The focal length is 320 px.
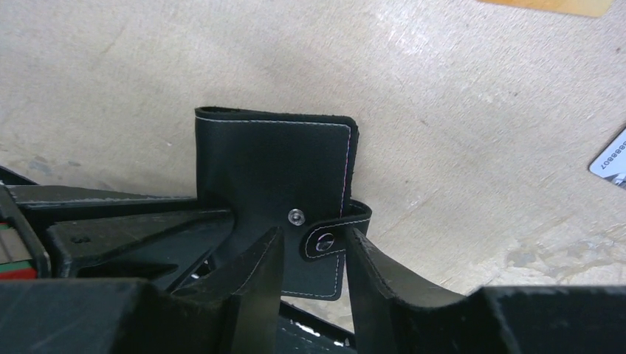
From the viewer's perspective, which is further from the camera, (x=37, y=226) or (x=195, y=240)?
(x=195, y=240)

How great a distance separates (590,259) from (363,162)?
0.465 feet

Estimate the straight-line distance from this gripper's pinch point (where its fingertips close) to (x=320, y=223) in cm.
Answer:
1.2

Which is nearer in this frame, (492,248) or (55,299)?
(55,299)

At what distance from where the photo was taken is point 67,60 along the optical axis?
0.151 m

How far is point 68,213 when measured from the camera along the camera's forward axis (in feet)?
0.388

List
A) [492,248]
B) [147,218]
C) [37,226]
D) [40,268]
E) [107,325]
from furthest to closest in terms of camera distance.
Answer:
[492,248] → [147,218] → [37,226] → [40,268] → [107,325]

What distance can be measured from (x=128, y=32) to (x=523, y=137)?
191 millimetres

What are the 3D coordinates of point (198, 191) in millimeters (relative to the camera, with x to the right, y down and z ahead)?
(-62, 5, 164)

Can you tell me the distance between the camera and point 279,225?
0.164m

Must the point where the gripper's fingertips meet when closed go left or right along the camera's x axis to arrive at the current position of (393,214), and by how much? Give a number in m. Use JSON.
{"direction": "right", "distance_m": 0.043}

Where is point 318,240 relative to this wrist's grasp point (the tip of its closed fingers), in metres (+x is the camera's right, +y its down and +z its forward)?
(0.002, 0.003, 0.012)

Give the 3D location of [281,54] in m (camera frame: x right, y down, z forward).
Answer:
(-0.017, -0.057, 0.145)

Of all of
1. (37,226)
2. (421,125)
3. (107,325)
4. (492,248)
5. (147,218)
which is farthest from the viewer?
(492,248)

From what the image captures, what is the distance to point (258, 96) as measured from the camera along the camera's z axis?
0.153 m

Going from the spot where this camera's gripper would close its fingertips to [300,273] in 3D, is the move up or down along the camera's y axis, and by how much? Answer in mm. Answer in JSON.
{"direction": "down", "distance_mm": 24}

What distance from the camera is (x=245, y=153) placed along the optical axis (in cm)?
15.2

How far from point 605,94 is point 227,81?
0.566 ft

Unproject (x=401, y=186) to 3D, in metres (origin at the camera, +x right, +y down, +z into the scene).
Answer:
(0.043, 0.003, 0.168)

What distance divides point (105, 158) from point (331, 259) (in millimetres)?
133

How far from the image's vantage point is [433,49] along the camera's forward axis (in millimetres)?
140

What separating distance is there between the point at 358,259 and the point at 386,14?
103 millimetres

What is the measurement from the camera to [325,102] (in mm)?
152

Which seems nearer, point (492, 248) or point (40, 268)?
point (40, 268)

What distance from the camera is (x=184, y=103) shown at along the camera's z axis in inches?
6.15

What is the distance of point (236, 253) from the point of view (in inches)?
6.80

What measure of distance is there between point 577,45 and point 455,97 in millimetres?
53
